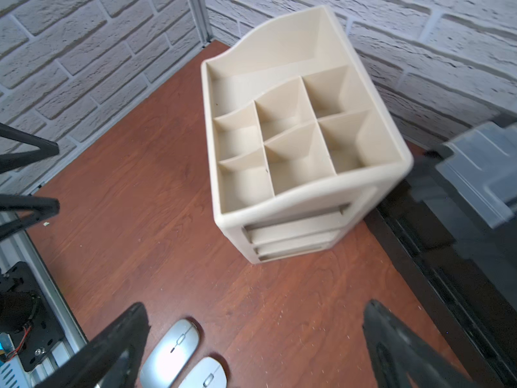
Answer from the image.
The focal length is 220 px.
Q1. Where do I need to move, side to side and up and down, to be pointing at the beige organizer at <309, 152>?
A1. right 5.2 cm, up 1.9 cm

Q2. What's the sideways correction so the jaws line up with the white mouse at <205, 375>?
A2. left 8.7 cm

Q3. Fingertips: closer than 60 cm to the silver mouse at <169, 357>? Reply YES or NO.
A3. YES

